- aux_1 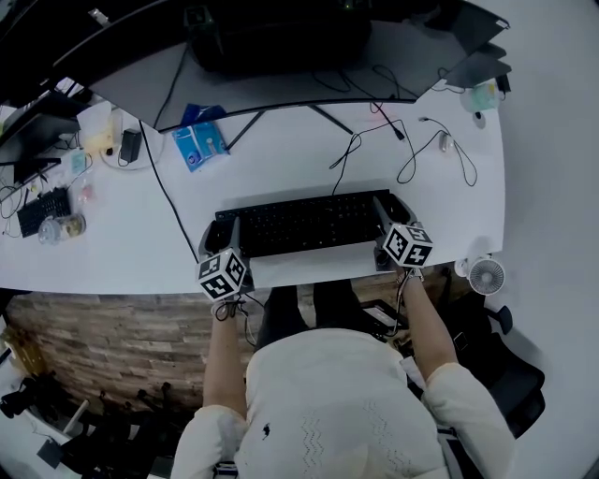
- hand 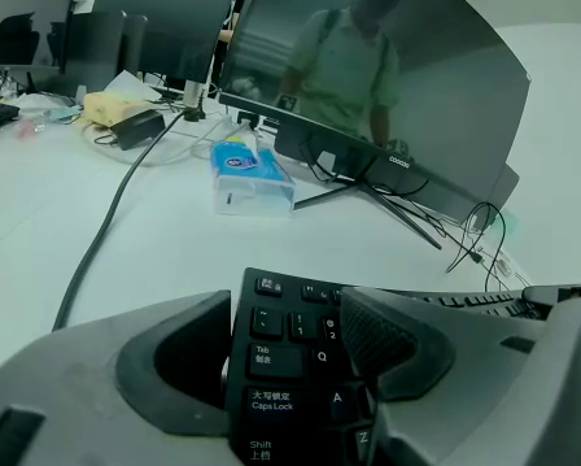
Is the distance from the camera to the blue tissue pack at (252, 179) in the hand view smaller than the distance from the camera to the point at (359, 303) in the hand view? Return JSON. {"answer": false}
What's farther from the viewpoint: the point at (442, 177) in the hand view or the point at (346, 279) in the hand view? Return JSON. {"answer": "point at (442, 177) in the hand view"}
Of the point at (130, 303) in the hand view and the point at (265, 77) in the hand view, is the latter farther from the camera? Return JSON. {"answer": true}
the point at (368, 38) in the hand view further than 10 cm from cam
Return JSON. {"answer": true}
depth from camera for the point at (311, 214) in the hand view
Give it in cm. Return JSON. {"answer_cm": 28.7}
